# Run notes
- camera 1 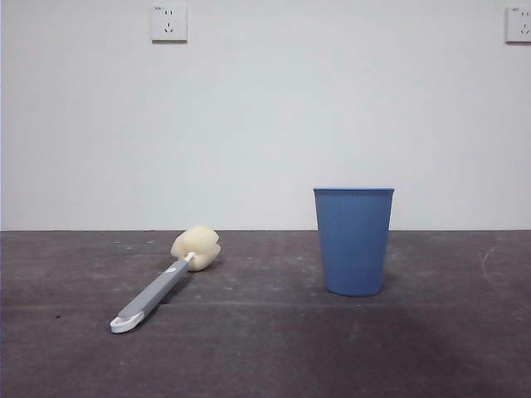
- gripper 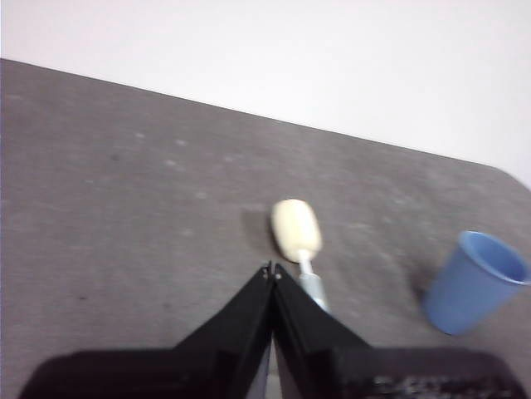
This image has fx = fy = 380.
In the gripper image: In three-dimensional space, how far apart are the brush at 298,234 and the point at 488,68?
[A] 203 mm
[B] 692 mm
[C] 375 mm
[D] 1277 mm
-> B
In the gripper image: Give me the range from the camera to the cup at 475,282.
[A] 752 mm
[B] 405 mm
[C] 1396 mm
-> B
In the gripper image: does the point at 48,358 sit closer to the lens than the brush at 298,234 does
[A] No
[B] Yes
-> B
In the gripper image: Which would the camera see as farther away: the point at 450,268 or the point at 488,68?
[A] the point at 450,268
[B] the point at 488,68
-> B
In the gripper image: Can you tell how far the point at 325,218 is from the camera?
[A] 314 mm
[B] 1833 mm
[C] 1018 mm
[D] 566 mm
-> D
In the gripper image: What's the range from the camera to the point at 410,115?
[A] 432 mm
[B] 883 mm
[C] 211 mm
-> B
